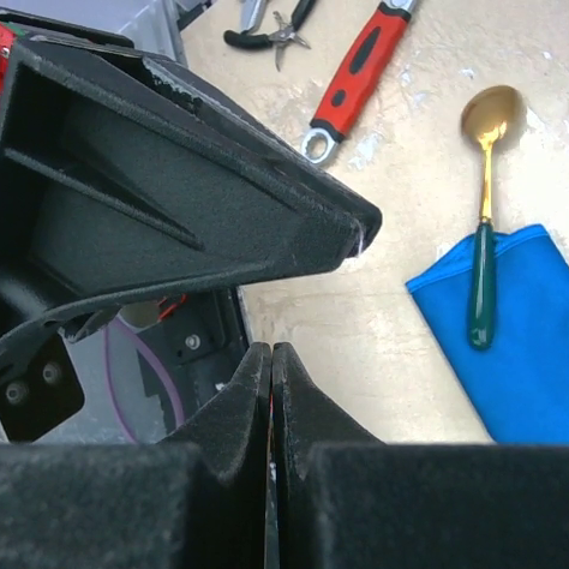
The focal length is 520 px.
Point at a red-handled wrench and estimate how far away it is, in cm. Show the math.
Pixel: (354, 83)
Opposite edges: (340, 67), (375, 86)
Apparent size = √((375 − 340)² + (86 − 67)²) = 40 px
Physical size ≈ 3.3 cm
Distance = focal length × physical size / apparent size = 520 × 3.3 / 40 = 42.9 cm
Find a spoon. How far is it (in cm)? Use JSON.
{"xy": [491, 113], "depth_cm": 35.9}
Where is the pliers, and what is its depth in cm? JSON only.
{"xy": [244, 41], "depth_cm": 48.5}
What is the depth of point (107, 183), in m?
0.122
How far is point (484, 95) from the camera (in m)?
0.363
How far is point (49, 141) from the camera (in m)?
0.123
